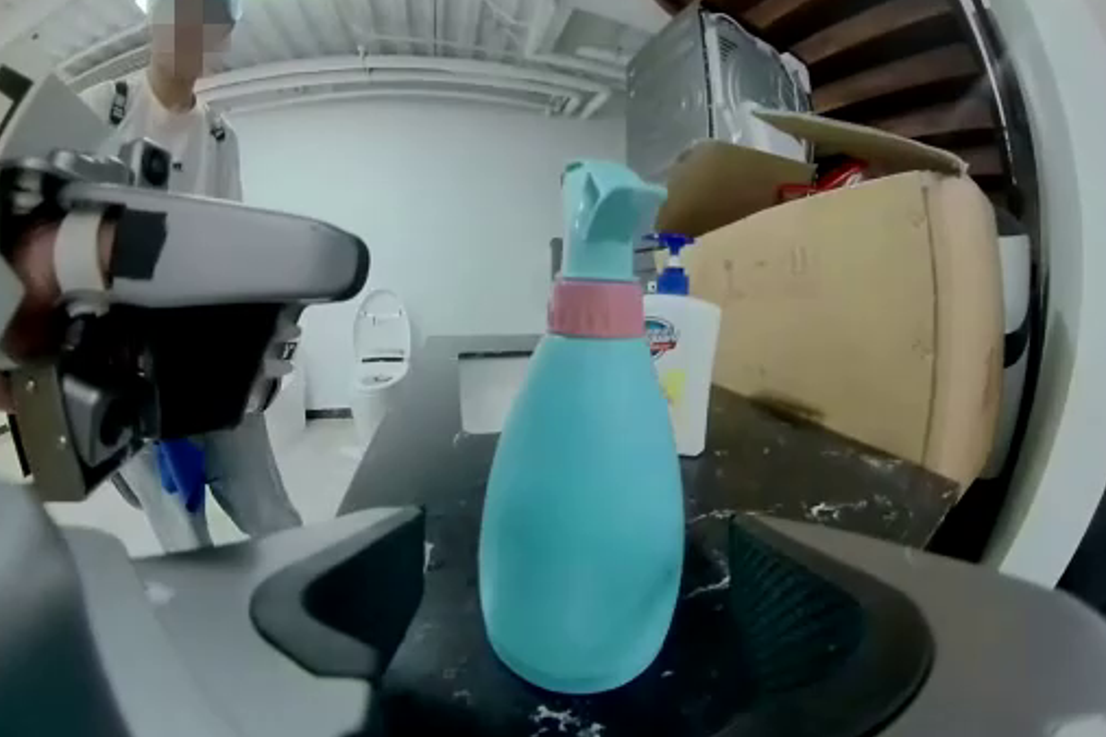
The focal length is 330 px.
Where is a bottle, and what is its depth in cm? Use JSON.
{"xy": [585, 498], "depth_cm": 9.0}
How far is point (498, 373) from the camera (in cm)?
61.4
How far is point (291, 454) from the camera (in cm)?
170.2
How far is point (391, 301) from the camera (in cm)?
224.9
